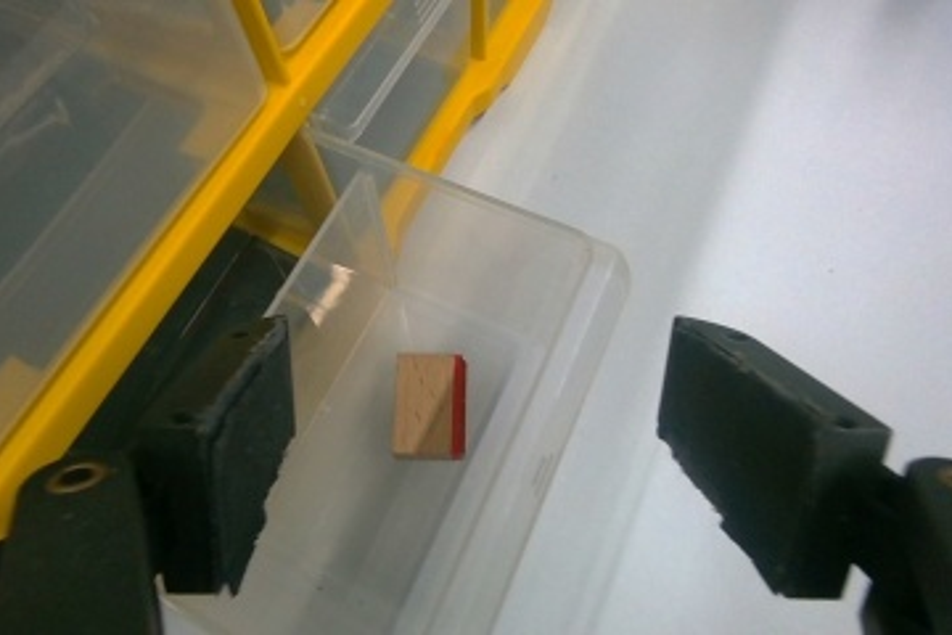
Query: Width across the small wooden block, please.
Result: I'd estimate 2.4 cm.
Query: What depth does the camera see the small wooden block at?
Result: 19.7 cm or so.
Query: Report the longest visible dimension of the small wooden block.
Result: Around 3.5 cm, longest side.
